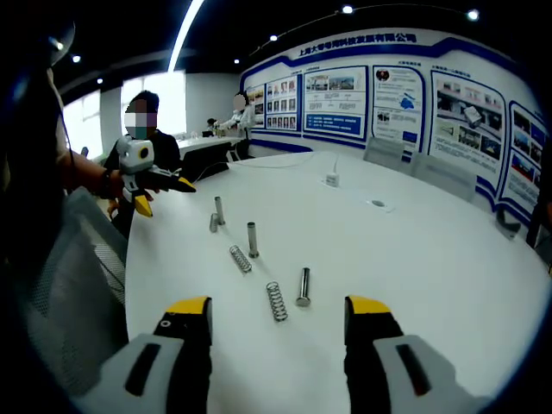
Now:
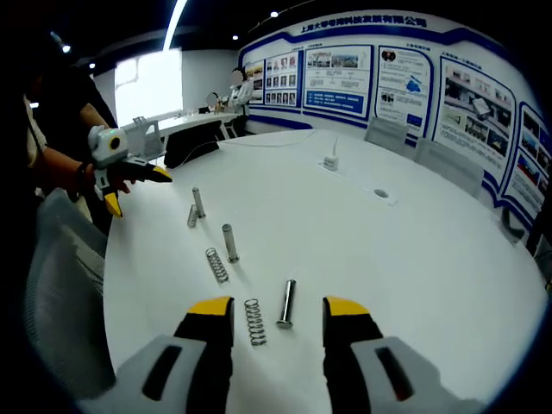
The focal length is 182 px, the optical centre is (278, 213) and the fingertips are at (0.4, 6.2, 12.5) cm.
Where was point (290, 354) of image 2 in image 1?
[309, 328]
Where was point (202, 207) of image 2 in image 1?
[222, 215]
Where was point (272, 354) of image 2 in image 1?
[293, 328]
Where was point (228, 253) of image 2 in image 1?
[250, 249]
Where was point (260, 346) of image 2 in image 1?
[282, 321]
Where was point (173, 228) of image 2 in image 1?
[196, 232]
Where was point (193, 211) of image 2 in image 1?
[214, 219]
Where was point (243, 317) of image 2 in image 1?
[266, 298]
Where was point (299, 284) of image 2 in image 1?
[313, 272]
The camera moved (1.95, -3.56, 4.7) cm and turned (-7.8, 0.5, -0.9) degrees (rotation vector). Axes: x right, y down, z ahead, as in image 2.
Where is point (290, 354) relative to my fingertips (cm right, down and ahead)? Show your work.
Match in image 1: (309, 328)
Lens distortion: too large to triangulate
Depth by eye ≈ 13.7 cm
Right of the camera ≈ 1.1 cm
Down from the camera ≈ 13.7 cm
Offset = (right, down, depth) − fingertips = (1.1, 13.7, 13.7) − (0.4, 6.2, 12.5) = (0.7, 7.5, 1.2) cm
Would the fingertips close on that exact spot? no
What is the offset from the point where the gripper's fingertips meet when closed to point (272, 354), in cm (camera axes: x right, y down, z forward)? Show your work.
Match in image 1: (293, 328)
Lens distortion: too large to triangulate
Depth by eye ≈ 13.8 cm
Right of the camera ≈ -0.7 cm
Down from the camera ≈ 13.6 cm
Offset = (right, down, depth) − fingertips = (-0.7, 13.6, 13.8) − (0.4, 6.2, 12.5) = (-1.1, 7.4, 1.3) cm
Would the fingertips close on that exact spot? no
